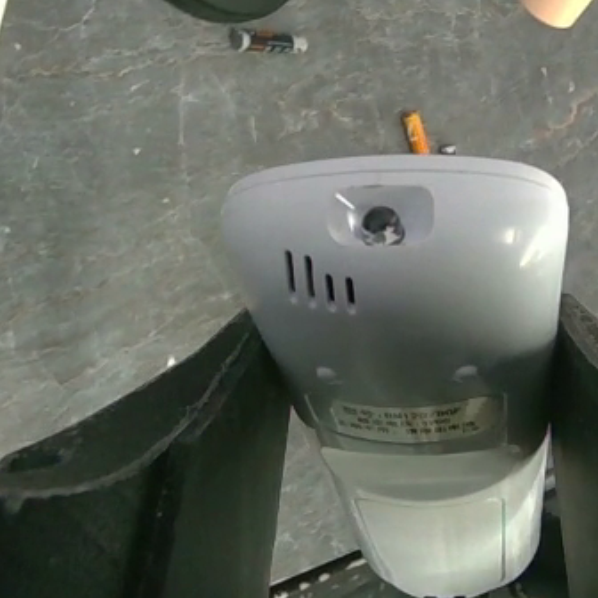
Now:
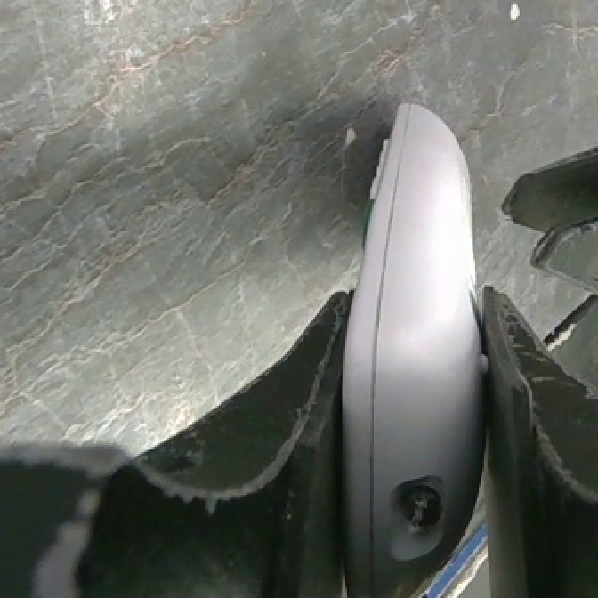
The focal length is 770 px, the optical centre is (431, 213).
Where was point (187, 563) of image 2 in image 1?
on the gripper
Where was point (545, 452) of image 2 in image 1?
on the gripper
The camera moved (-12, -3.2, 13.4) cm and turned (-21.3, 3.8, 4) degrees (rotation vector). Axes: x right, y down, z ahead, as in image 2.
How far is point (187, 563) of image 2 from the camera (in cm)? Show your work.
In image 1: it moves with the camera, so can't triangulate
Depth by eye ≈ 4.8 cm
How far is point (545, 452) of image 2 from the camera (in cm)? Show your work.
In image 1: it moves with the camera, so can't triangulate
Depth by eye ≈ 7.6 cm
